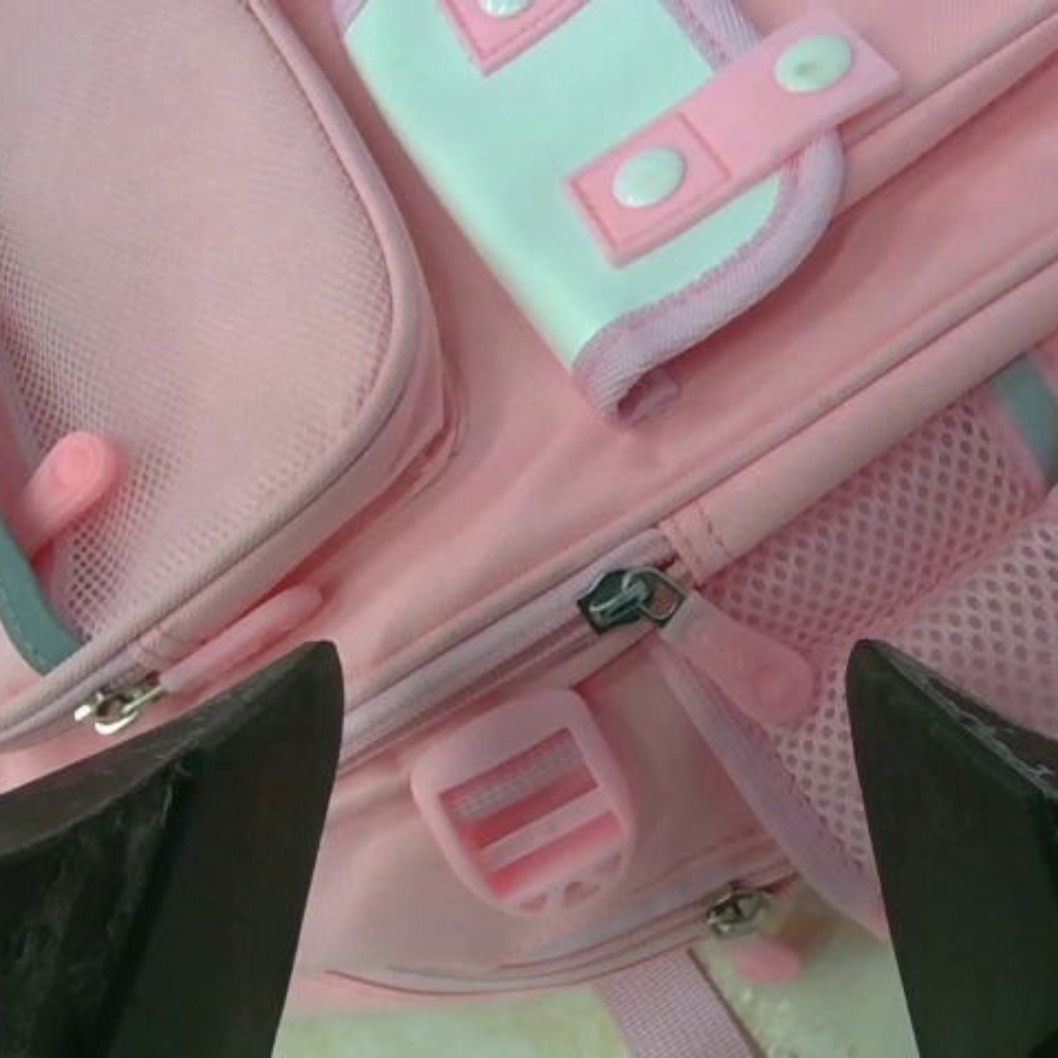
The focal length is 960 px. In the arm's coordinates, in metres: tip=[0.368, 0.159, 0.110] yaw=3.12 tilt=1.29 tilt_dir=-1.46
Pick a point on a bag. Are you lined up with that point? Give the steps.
Bag: at (605, 351)
Spot straight below the gripper: (656, 701)
Error right in the image: about 0.005 m (measured parallel to the ground, though from here the point appears left of the landing spot)
Error up in the image: about 0.051 m
Image right, in the arm's axes = (cos(yaw), sin(yaw)) = (cos(3.12), sin(3.12)) = (-1.000, 0.022)
Image up, in the arm's axes = (-sin(yaw), cos(yaw)) = (-0.022, -1.000)
Move = error right * image right + error up * image up = 0.005 * (-1.000, 0.022) + 0.051 * (-0.022, -1.000) = (-0.006, -0.051) m
Goal = tip + move = (0.368, 0.159) + (-0.006, -0.051) = (0.362, 0.108) m
Length of the move = sqrt((-0.006)^2 + (-0.051)^2) = 0.051 m
Lined up (within 0.02 m)? 0.051 >= 0.02, so no
